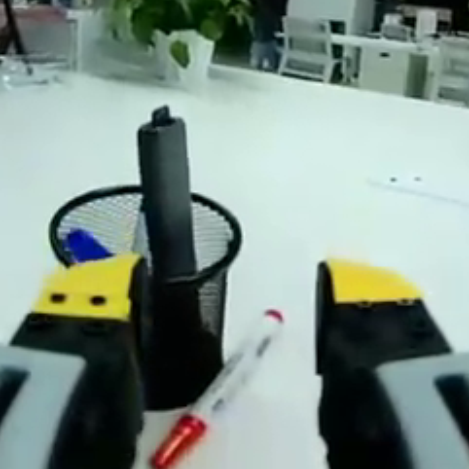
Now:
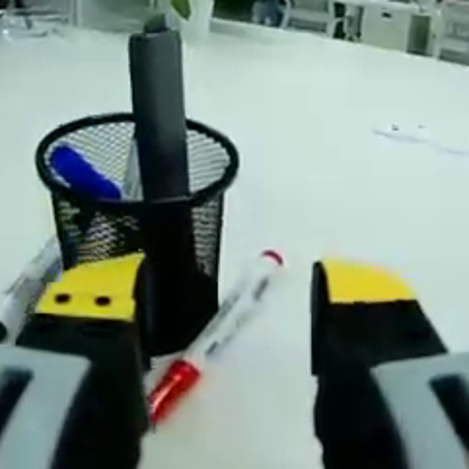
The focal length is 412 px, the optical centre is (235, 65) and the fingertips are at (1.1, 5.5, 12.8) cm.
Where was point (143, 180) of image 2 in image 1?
[152, 256]
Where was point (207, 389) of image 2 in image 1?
[214, 440]
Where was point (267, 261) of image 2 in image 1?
[269, 321]
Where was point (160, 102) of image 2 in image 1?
[168, 189]
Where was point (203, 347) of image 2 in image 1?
[209, 402]
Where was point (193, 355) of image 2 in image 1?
[200, 409]
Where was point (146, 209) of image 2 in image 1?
[156, 286]
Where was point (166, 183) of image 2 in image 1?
[173, 263]
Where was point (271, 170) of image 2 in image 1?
[271, 225]
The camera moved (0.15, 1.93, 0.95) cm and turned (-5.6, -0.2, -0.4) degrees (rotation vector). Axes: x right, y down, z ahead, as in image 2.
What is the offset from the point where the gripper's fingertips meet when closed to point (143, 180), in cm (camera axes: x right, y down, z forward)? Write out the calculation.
Match in image 1: (152, 256)
Lens distortion: too large to triangulate
Estimated depth ≈ 15.7 cm
Right of the camera ≈ -3.7 cm
Down from the camera ≈ 4.6 cm
Offset = (right, down, depth) − fingertips = (-3.7, 4.6, 15.7) − (1.1, 5.5, 12.8) = (-4.8, -0.9, 2.9) cm
Between the fingers? no
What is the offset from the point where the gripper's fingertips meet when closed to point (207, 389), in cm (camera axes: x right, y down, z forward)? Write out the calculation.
Match in image 1: (214, 440)
Lens distortion: too large to triangulate
Estimated depth ≈ 14.2 cm
Right of the camera ≈ -1.3 cm
Down from the camera ≈ 14.6 cm
Offset = (right, down, depth) − fingertips = (-1.3, 14.6, 14.2) − (1.1, 5.5, 12.8) = (-2.4, 9.1, 1.4) cm
Between the fingers? no
